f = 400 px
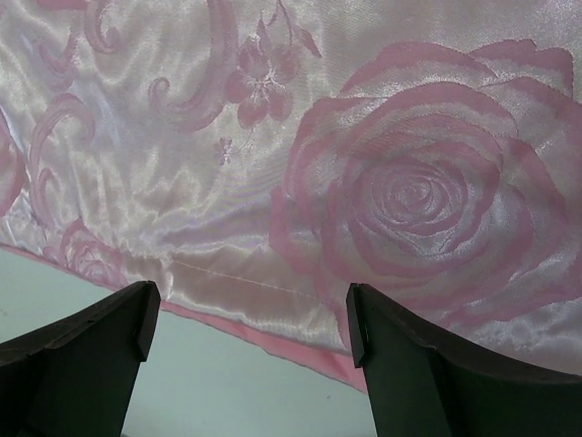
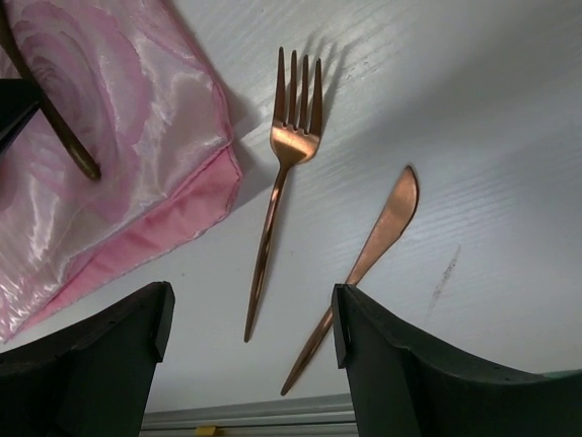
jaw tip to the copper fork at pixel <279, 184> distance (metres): 0.088
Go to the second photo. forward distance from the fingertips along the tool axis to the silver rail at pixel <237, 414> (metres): 0.035
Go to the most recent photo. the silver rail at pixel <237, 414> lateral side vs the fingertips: left
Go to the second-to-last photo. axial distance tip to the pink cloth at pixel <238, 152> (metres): 0.103
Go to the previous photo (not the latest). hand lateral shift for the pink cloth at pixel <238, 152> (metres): left 0.011
